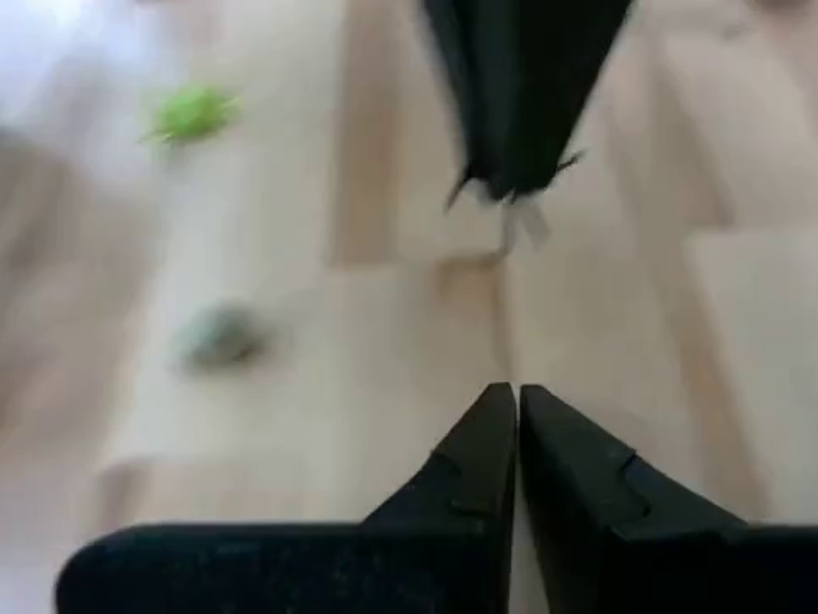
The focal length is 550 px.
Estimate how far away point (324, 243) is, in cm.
14.4
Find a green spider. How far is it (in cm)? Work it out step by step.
Pixel: (198, 111)
Edge pixels: (156, 124), (236, 101)
Span in the image = sqrt((236 - 156)^2 + (124 - 101)^2) = 83 px
Real span: about 2.6 cm
Depth = focal length * real span / span in the image = 550 * 2.6 / 83 = 17.2 cm
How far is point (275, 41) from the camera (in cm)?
19.1
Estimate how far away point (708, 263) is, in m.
0.13
